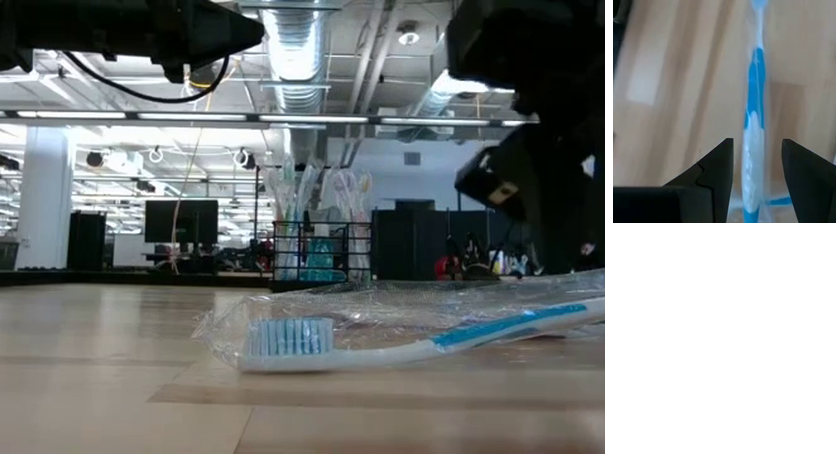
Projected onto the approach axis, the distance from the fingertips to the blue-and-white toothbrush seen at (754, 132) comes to 3 cm.
